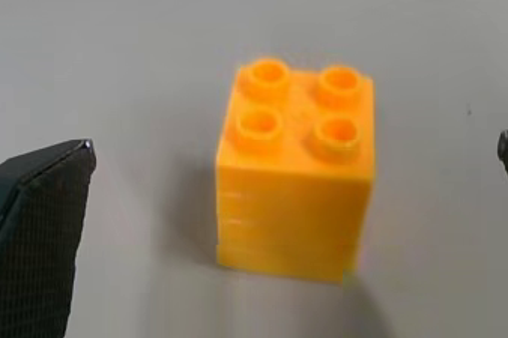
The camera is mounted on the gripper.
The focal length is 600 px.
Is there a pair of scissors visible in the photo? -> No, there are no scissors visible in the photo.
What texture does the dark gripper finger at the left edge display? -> It displays a fine, grid-like texture.
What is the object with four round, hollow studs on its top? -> It is a plastic toy building block.
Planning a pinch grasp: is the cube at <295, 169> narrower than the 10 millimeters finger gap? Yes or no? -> no
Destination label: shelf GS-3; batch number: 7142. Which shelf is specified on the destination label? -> Shelf GS-3
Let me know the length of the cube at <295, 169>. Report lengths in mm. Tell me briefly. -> Looks like 46 millimeters.
